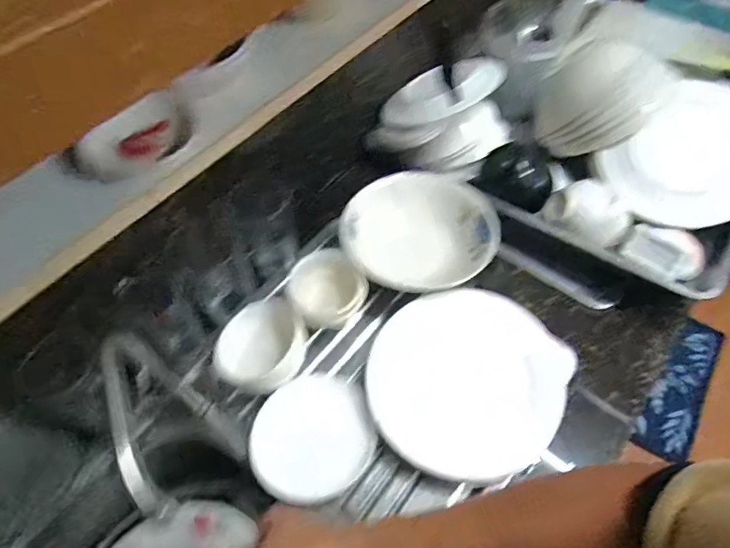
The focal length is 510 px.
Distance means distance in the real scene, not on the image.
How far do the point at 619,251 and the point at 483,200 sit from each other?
20.8cm

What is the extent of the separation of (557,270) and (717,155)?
0.332m

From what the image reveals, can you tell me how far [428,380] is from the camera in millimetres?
650

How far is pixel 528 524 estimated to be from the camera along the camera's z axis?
1.220 feet

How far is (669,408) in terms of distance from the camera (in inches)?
55.04

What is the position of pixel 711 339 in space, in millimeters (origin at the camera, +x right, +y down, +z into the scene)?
(1091, 207, 1518)

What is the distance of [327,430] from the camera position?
0.631 meters

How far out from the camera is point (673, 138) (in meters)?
0.840

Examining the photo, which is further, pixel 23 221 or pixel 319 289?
pixel 319 289

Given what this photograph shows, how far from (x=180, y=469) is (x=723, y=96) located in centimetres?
93.2

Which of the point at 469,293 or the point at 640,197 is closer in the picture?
the point at 469,293

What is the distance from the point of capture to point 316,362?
700 millimetres

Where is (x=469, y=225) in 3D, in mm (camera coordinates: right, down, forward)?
(160, -73, 759)

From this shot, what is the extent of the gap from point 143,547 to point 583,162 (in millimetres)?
780

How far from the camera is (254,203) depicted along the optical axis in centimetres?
72.0

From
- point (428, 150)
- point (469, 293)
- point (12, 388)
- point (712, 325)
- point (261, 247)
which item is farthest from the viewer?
point (712, 325)

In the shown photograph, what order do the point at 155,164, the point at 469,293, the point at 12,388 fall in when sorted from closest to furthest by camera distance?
the point at 155,164 < the point at 12,388 < the point at 469,293

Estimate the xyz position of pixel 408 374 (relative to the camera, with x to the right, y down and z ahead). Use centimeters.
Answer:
(5.6, 12.9, 64.9)

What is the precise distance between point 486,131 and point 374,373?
444 millimetres

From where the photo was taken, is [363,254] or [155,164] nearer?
[155,164]

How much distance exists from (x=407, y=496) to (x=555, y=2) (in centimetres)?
82.1

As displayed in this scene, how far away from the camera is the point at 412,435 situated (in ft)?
2.027

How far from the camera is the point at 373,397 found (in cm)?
63.0
